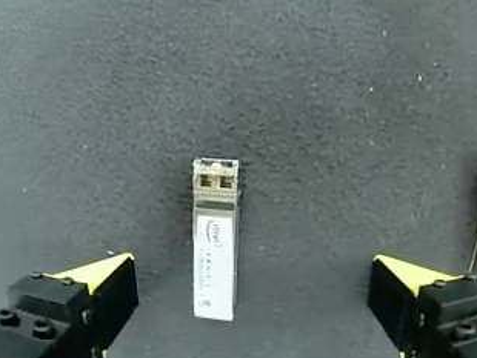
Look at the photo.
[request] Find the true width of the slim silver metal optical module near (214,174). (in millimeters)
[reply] 14 mm.
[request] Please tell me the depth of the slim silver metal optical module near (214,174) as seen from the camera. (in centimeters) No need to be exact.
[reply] 10 cm.
